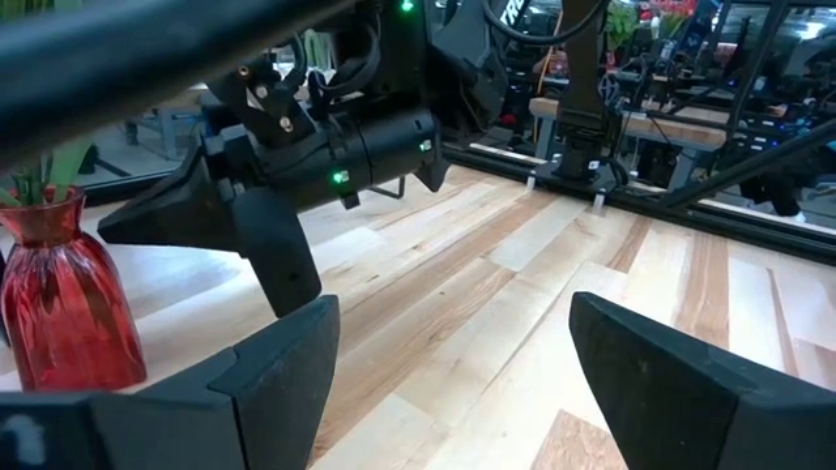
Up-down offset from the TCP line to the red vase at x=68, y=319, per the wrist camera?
Jog 0.061 m down.
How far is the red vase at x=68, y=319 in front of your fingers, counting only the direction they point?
Estimated 0.097 m.
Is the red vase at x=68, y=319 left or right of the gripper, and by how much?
0.198 m to the left, roughly.
